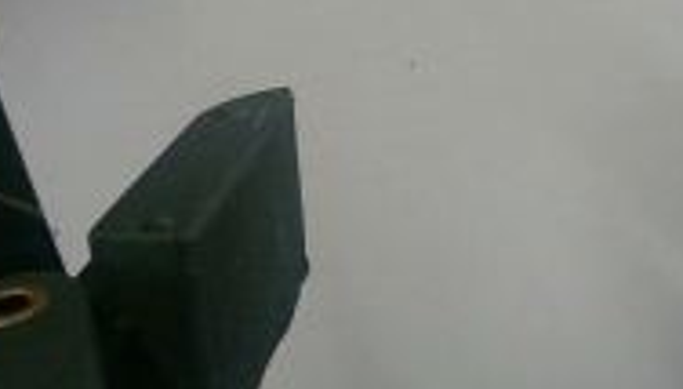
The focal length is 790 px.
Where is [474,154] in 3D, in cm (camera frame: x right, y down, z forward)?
(3.3, -1.0, 19.1)

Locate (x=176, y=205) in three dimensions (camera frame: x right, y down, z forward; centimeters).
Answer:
(-1.6, 0.1, 8.1)

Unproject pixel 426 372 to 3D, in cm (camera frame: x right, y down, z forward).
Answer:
(1.9, 3.9, 17.6)

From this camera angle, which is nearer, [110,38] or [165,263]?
[165,263]

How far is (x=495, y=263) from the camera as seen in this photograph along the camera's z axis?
177mm

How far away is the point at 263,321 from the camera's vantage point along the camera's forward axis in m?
0.093

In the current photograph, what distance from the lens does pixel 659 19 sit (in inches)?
7.05

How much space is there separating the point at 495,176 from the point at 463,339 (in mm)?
39

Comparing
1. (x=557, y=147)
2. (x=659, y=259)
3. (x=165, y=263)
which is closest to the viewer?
(x=165, y=263)

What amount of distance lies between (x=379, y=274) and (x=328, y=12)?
85 millimetres

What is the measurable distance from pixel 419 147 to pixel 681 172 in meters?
0.066

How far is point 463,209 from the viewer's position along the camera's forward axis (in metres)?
0.187

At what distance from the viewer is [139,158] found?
0.815 feet

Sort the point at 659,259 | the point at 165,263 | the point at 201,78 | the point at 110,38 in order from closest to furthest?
1. the point at 165,263
2. the point at 659,259
3. the point at 201,78
4. the point at 110,38

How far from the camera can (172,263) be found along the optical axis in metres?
0.075

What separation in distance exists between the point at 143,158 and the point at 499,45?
0.113 metres

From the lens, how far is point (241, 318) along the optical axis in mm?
87

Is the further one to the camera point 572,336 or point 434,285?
point 434,285

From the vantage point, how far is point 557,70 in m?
0.188

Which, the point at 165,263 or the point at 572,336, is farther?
the point at 572,336

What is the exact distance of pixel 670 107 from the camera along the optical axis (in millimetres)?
169

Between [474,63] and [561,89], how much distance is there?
0.086 feet

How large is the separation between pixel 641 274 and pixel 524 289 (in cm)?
2.6
